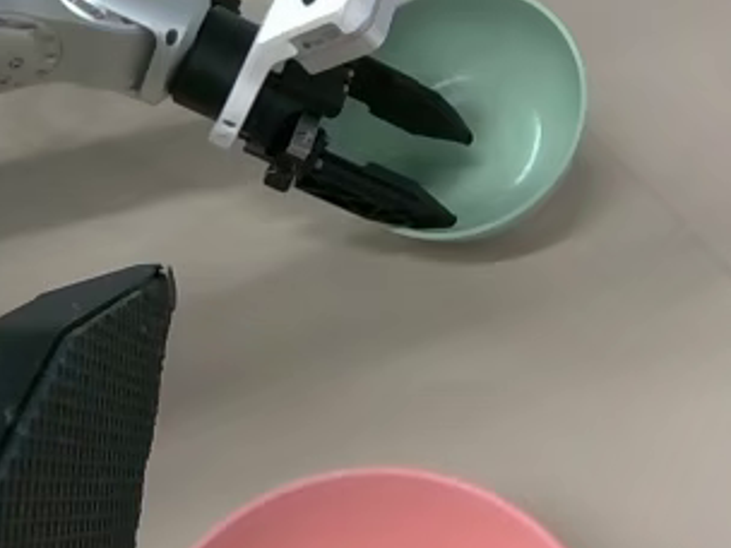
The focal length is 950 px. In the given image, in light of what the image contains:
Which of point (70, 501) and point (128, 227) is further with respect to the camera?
point (128, 227)

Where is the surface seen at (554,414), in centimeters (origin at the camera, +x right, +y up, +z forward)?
(7.6, -5.6, 38.4)

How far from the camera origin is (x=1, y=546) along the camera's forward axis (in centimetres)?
6.5

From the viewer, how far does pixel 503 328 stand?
0.419 meters

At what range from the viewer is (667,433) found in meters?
0.374

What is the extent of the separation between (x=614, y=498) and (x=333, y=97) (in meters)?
0.193

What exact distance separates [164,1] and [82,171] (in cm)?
14.7

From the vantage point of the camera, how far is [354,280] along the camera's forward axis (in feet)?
1.453

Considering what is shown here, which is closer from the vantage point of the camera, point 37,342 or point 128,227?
point 37,342

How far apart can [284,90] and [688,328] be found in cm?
20.4

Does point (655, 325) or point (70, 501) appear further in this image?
point (655, 325)

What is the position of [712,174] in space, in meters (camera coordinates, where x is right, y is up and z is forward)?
(0.185, 0.053, 0.494)

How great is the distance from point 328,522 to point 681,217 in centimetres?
26.2

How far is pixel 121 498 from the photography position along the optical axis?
91mm

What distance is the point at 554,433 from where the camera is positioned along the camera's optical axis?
0.377 meters

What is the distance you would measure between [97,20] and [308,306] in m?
0.152

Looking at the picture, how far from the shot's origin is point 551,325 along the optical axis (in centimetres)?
42.0

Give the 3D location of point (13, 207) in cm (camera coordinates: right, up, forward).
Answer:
(-17.9, 3.4, 48.9)

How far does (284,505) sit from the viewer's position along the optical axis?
292mm

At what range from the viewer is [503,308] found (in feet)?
1.405

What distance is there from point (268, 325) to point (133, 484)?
1.080ft
